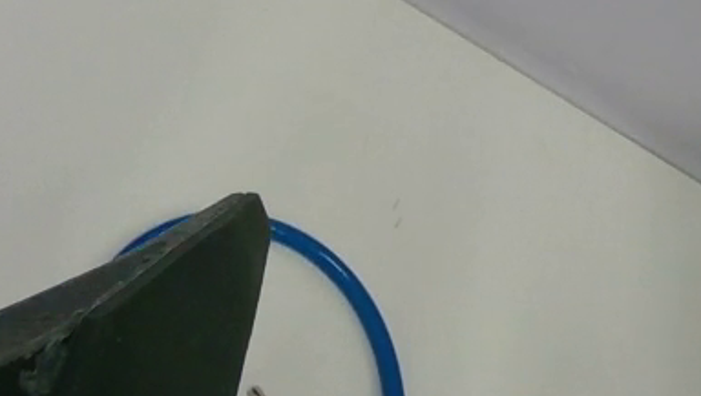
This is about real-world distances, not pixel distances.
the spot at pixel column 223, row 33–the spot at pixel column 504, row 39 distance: 29.8cm.
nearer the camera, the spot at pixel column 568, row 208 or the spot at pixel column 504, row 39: The spot at pixel column 568, row 208.
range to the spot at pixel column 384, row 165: 60.6cm.
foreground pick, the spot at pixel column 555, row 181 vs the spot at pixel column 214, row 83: The spot at pixel column 214, row 83.
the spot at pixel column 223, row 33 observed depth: 61.2cm.
